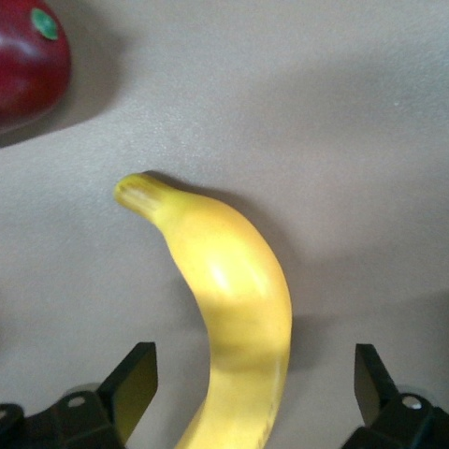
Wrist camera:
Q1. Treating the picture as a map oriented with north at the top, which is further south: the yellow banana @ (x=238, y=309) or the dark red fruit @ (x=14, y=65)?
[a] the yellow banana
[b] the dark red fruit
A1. a

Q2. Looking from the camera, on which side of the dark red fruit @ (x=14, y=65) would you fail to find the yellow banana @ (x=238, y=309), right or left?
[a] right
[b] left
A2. b

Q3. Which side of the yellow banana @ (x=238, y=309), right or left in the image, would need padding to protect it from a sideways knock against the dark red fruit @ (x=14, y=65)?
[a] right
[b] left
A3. b

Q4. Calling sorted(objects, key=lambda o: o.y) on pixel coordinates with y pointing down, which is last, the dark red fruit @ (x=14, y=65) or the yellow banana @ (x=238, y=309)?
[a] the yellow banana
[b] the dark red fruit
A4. a

